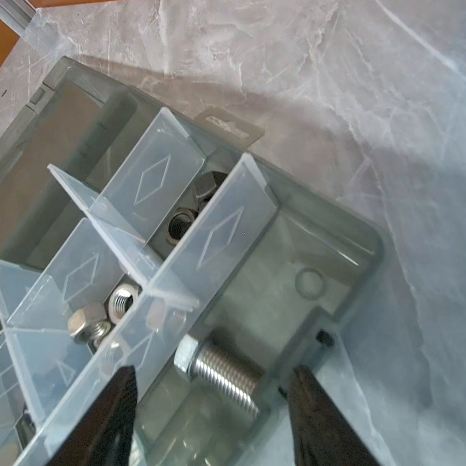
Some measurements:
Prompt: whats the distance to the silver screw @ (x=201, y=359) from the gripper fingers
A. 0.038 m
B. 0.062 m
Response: B

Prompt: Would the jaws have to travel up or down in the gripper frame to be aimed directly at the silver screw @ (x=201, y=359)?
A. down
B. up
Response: A

